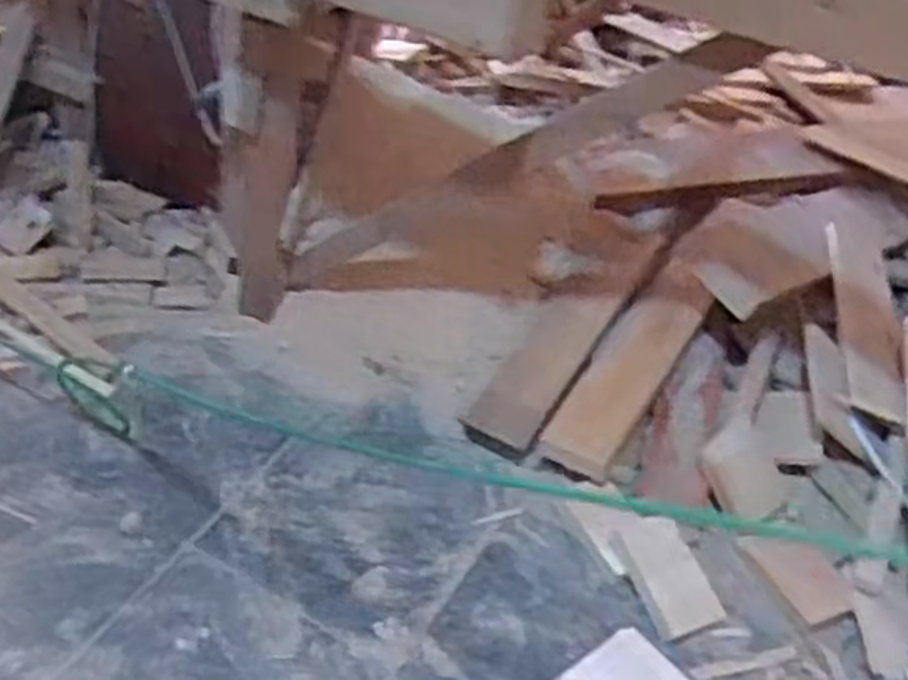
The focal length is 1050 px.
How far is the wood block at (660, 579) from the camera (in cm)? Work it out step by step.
Opposite edges: (638, 520), (698, 631)
Physical size ≈ 15.9 cm
Apparent size = √((698 - 638)² + (631 - 520)²) = 126 px
Depth = focal length × physical size / apparent size = 1050 × 15.9 / 126 = 132.5 cm
